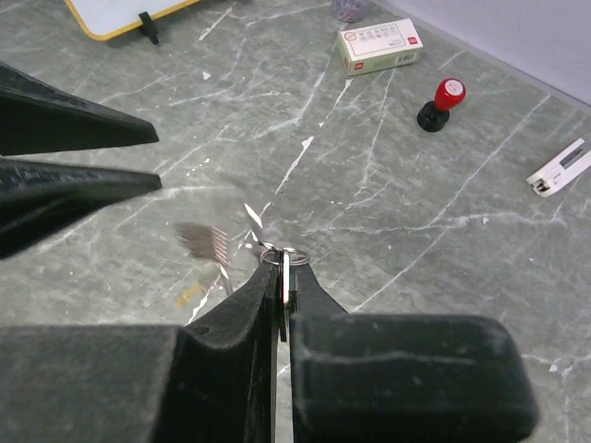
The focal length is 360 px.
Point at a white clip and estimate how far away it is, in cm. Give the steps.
Pixel: (571, 161)
Edge pixels: (553, 158), (570, 180)
Size in pixels = √((570 − 553)² + (180 − 158)²) = 28 px
True size ≈ 3.6 cm
Distance = focal length × true size ÷ size in pixels = 360 × 3.6 ÷ 28 = 46.3 cm
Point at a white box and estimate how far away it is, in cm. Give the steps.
Pixel: (386, 45)
Edge pixels: (341, 54), (421, 38)
Size in pixels = √((421 − 341)² + (54 − 38)²) = 82 px
True size ≈ 11.8 cm
Distance = focal length × true size ÷ size in pixels = 360 × 11.8 ÷ 82 = 51.8 cm
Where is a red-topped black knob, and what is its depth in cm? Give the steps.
Pixel: (434, 115)
Edge pixels: (424, 129), (459, 81)
Size in pixels = √((459 − 424)² + (129 − 81)²) = 59 px
True size ≈ 7.9 cm
Distance = focal length × true size ÷ size in pixels = 360 × 7.9 ÷ 59 = 48.2 cm
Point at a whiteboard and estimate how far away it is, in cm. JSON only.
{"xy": [105, 18], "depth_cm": 48.8}
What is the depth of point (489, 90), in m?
0.552
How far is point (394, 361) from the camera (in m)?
0.031
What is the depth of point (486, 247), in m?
0.473
